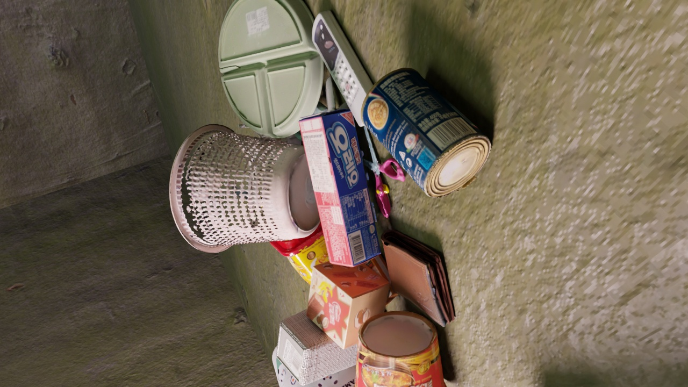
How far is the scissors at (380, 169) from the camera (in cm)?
65.3
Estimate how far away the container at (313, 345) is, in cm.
78.8
